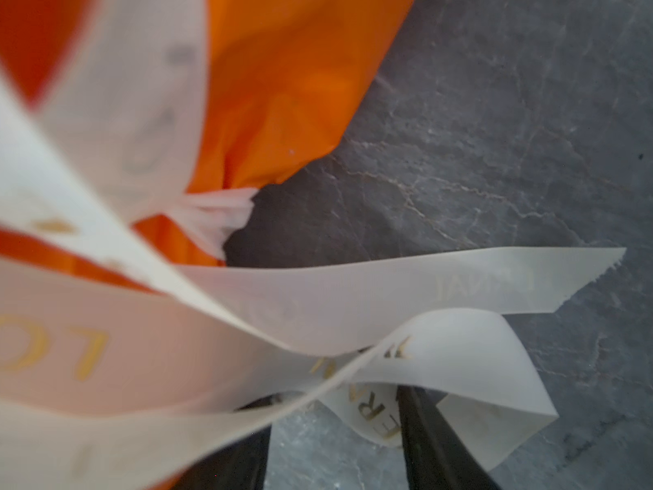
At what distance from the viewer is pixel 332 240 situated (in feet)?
0.354

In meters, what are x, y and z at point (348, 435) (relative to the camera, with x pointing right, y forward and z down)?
(0.010, 0.117, 0.074)

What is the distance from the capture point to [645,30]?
0.096 m

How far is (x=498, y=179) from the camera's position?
103 mm

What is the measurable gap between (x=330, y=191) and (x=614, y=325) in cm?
12.6

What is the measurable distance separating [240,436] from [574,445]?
138mm

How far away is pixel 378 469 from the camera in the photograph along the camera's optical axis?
118mm

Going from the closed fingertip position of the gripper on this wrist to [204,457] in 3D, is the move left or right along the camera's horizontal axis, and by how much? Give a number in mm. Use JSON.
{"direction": "left", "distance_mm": 29}

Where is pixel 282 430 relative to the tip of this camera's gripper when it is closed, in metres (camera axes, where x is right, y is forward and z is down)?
(-0.020, 0.021, 0.024)

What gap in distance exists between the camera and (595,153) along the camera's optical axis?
0.101 metres

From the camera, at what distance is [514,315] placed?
10.9cm

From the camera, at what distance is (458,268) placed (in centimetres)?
10.6

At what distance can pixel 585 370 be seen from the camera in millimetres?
111

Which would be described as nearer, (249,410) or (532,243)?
(249,410)

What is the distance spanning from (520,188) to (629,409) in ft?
0.328

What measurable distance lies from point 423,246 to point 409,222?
1.0 centimetres

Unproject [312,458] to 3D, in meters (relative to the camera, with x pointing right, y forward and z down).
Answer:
(-0.005, 0.118, 0.084)

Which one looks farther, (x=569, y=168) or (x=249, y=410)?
(x=569, y=168)

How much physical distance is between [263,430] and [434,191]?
0.096 meters

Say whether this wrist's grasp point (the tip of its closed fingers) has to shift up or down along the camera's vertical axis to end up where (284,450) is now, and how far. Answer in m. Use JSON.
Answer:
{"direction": "down", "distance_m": 0.033}

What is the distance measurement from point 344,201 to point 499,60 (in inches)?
2.99

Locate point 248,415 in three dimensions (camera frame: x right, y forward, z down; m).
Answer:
(-0.021, 0.076, 0.042)

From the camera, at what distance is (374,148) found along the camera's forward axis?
0.339 ft

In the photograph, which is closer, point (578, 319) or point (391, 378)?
point (391, 378)

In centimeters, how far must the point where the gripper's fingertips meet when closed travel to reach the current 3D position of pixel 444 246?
6.5
